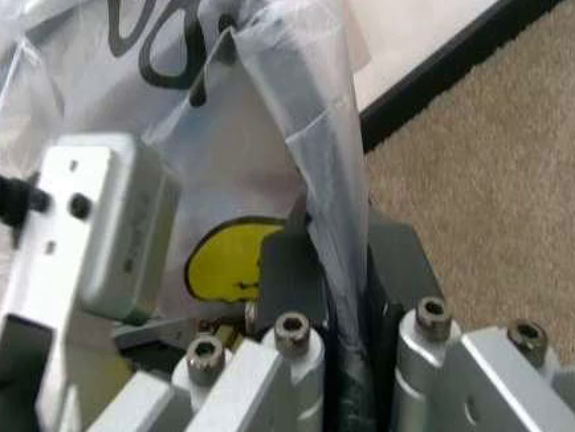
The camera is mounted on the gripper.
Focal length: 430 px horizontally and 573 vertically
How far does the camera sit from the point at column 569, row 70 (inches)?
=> 18.2in.
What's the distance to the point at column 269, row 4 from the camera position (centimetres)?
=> 10.7cm.
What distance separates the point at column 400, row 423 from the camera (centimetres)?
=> 9.2cm.
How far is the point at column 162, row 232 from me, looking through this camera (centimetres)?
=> 13.5cm.
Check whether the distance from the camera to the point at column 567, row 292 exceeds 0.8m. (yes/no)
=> No.
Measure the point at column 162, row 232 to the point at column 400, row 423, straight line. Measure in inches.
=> 3.2in.
